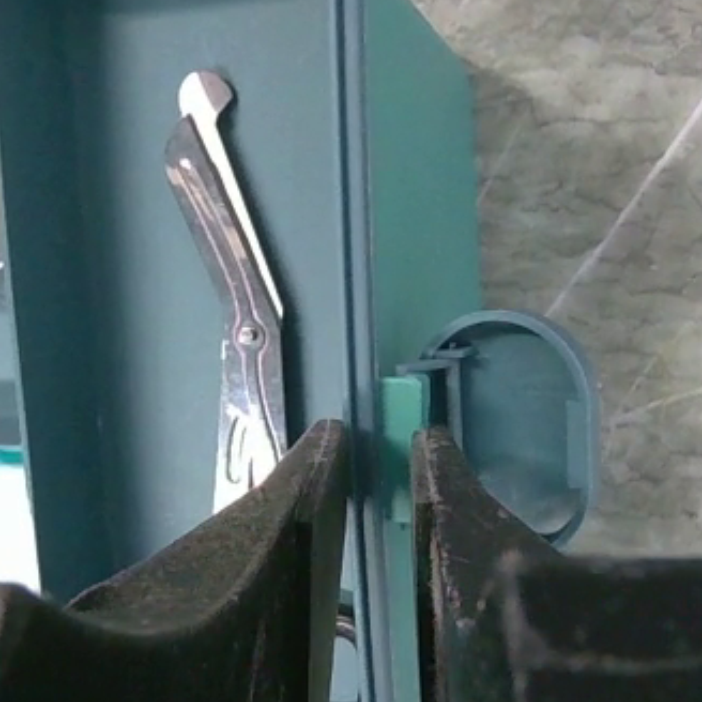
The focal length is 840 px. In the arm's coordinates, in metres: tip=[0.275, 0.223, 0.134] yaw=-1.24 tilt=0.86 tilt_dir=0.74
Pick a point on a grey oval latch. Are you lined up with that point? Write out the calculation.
Grey oval latch: at (512, 384)
Spot straight below the gripper: (394, 431)
Error right in the image ≈ 0.017 m
Error up in the image ≈ 0.008 m
Image right, in the arm's axes = (cos(yaw), sin(yaw)) = (cos(-1.24), sin(-1.24)) = (0.325, -0.946)
Image up, in the arm's axes = (-sin(yaw), cos(yaw)) = (0.946, 0.325)
Move = error right · image right + error up · image up = 0.017 · (0.325, -0.946) + 0.008 · (0.946, 0.325) = (0.013, -0.013) m
Target = tip + move = (0.275, 0.223) + (0.013, -0.013) = (0.288, 0.210) m
Distance to move = √(0.013² + (-0.013)²) = 0.018 m
Lined up (within 0.02 m)? 0.018 < 0.02, so yes
